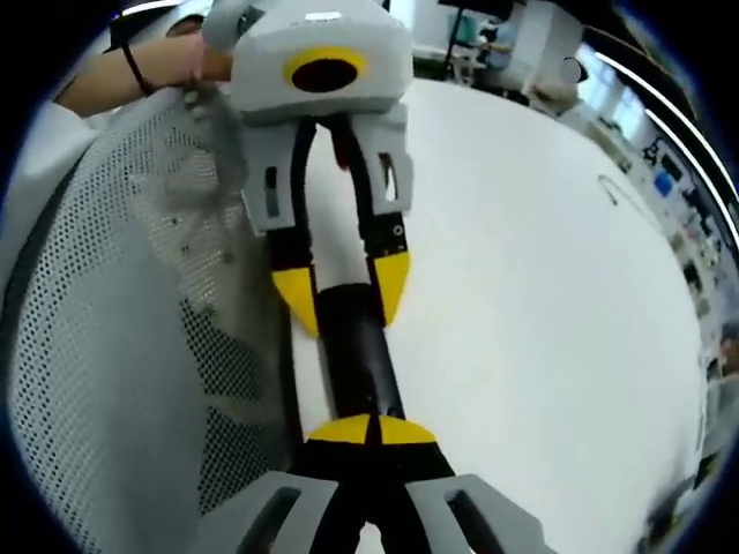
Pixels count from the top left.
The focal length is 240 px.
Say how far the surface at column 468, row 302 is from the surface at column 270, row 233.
Roughly 142 mm.
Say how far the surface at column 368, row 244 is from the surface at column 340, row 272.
Roughly 54 mm.
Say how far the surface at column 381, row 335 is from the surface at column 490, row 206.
Roughly 186 mm.
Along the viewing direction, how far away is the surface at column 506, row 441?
Roughly 129 mm.
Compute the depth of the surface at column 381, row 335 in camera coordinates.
Roughly 146 mm.
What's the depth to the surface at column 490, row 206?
Roughly 224 mm.
